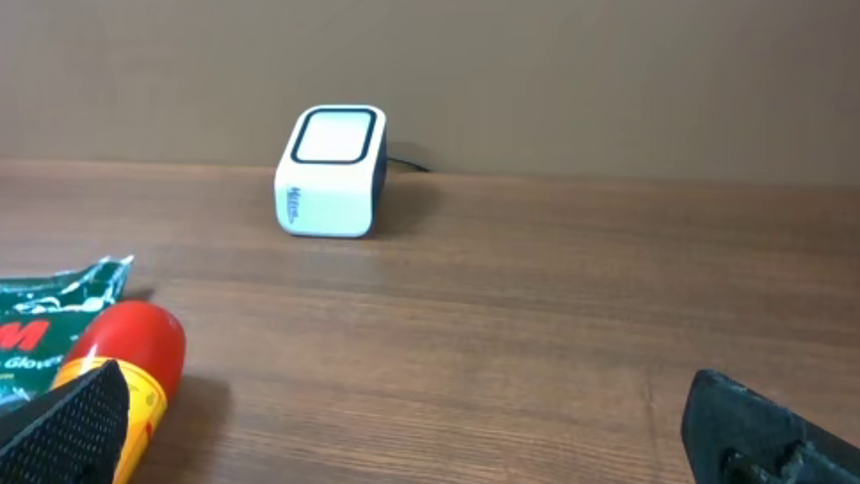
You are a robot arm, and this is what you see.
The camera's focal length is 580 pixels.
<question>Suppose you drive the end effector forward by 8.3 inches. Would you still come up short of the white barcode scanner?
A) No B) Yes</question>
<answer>B</answer>
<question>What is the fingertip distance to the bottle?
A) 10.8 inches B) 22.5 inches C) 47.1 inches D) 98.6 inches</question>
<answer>A</answer>
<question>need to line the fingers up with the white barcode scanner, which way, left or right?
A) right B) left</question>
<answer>B</answer>
